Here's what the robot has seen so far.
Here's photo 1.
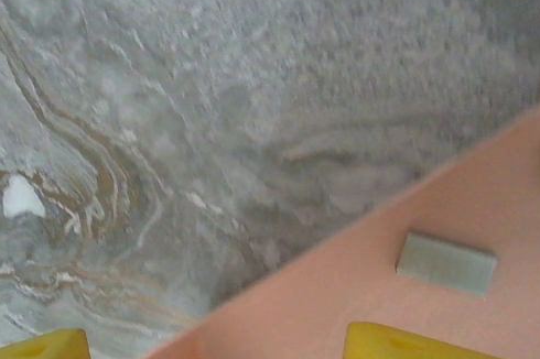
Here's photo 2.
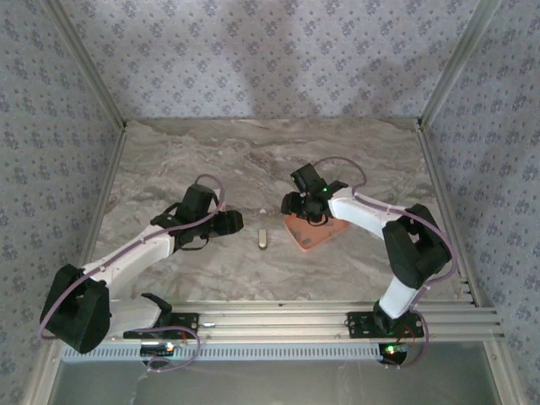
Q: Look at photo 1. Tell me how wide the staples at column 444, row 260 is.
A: 0.013 metres
